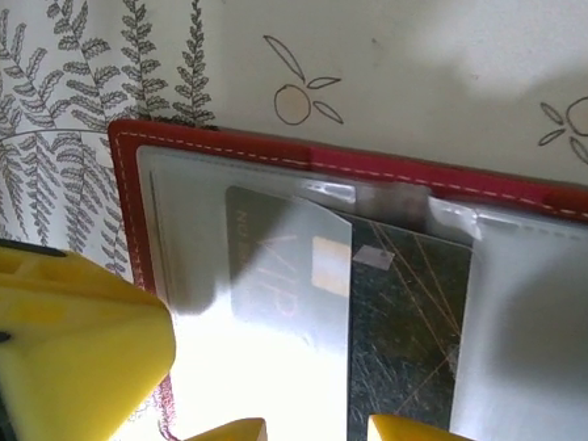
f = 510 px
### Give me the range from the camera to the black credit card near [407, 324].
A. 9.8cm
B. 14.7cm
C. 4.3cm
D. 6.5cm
A. 9.8cm

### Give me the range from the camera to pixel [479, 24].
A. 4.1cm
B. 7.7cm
B. 7.7cm

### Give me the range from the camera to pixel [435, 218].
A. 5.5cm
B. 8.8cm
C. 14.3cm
B. 8.8cm

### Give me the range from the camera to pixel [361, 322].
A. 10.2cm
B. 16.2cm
A. 10.2cm

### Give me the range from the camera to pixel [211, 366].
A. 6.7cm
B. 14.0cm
B. 14.0cm

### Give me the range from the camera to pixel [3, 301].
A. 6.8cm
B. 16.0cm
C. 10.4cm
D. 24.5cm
C. 10.4cm

